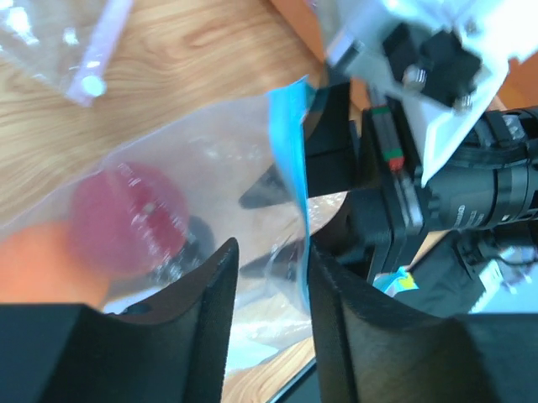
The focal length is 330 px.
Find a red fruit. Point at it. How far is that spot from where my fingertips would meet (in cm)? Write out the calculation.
Where the fingertips would meet: at (272, 249), depth ≈ 14.9 cm
Red fruit: at (129, 214), depth ≈ 28.8 cm
Forward = object depth - fingertip depth = 28.8 - 14.9 = 13.9 cm
Right of the fingertips ≈ -12.6 cm
Down from the fingertips ≈ -1.1 cm
Straight-line distance = √(forward² + right² + down²) = √(13.9² + (-12.6)² + (-1.1)²) = 18.8 cm
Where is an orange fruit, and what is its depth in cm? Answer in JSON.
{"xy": [39, 270], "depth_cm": 25.8}
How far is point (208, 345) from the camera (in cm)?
8.3
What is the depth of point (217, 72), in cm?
33.6
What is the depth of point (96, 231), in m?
0.27
